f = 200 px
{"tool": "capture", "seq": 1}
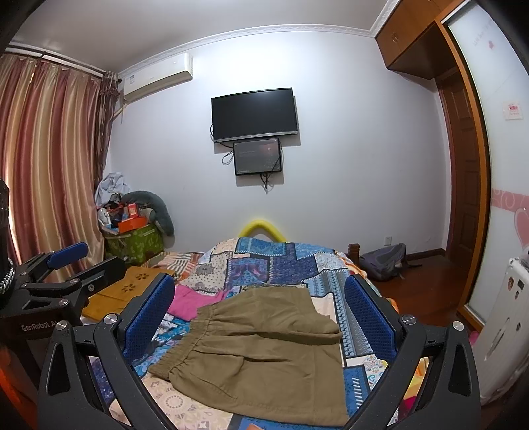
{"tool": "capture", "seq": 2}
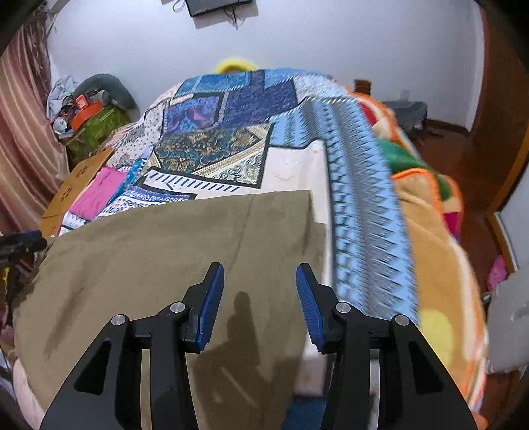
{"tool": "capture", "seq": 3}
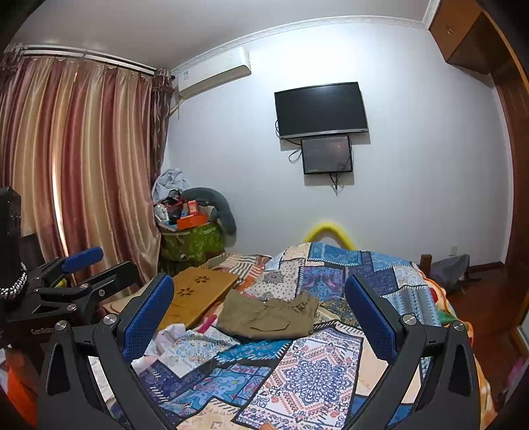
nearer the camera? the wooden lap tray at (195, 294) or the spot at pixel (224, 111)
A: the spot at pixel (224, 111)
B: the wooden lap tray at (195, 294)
B
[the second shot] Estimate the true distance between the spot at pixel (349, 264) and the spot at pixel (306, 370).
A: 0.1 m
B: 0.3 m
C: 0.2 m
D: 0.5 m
A
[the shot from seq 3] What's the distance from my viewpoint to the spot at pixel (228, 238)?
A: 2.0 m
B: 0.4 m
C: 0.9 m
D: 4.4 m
A
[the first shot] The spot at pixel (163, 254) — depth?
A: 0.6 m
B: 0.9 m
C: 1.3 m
C
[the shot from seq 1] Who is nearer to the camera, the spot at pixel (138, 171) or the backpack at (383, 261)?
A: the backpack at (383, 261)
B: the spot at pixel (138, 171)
A
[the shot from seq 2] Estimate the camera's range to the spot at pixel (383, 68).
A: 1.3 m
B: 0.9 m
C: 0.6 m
B
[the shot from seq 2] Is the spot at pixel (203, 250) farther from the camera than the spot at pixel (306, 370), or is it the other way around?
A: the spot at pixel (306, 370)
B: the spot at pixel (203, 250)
B
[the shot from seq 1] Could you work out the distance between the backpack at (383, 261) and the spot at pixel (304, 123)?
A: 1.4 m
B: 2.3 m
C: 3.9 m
A
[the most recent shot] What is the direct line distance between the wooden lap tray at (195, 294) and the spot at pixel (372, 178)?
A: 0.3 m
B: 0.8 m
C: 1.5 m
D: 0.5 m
C
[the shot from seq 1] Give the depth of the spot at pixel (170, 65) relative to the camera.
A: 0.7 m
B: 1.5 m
B
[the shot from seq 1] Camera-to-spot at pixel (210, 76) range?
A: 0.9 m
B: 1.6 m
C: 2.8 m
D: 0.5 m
B
